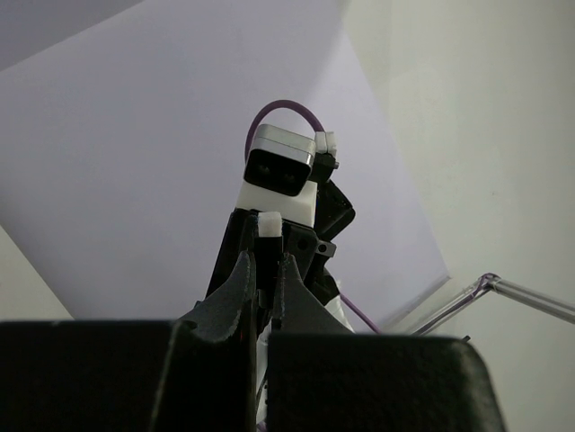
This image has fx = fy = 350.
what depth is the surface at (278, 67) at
838 millimetres
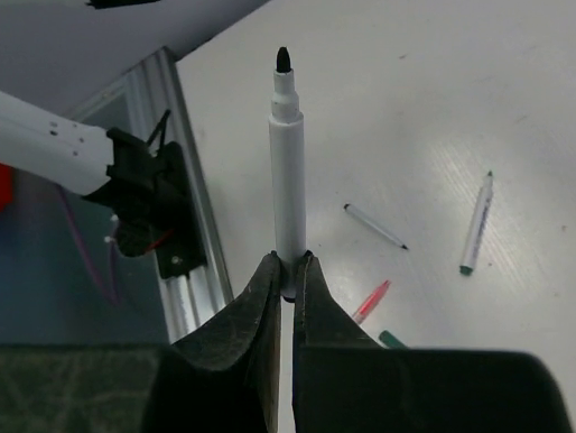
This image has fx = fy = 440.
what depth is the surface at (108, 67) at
752 millimetres
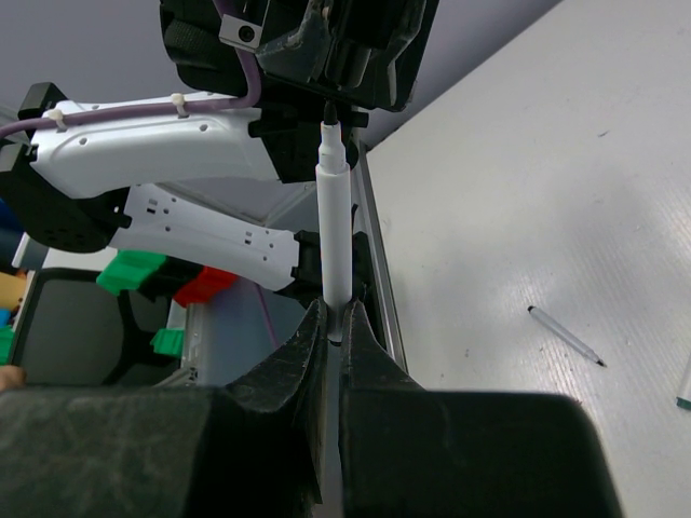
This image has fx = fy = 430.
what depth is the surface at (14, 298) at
2078 millimetres
